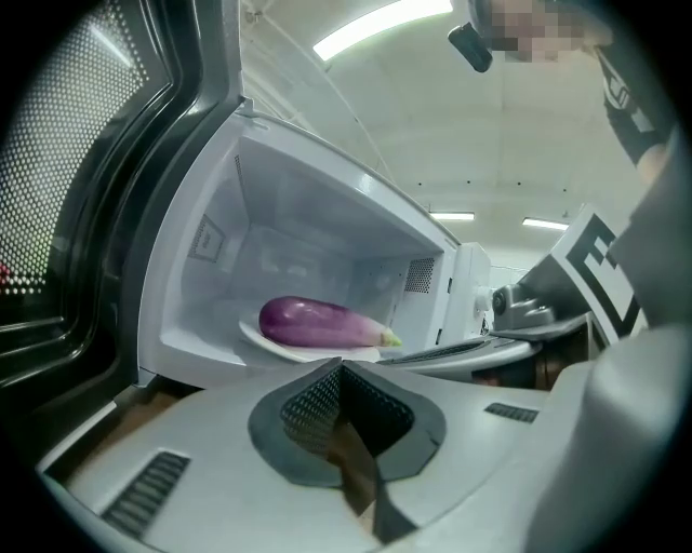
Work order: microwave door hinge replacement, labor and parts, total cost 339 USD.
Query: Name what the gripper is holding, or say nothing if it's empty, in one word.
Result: Nothing
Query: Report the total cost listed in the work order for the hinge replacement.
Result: The total cost listed is 339 USD.
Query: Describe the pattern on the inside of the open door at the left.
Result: grid of small dots
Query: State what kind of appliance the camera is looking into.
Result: The camera is looking into an open microwave oven.
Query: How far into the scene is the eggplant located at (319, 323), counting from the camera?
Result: 5.8 inches
